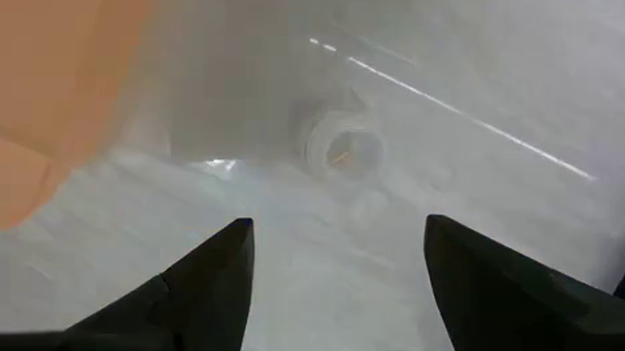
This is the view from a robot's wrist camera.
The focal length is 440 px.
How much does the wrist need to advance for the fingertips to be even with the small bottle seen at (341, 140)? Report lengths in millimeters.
Approx. 114 mm.

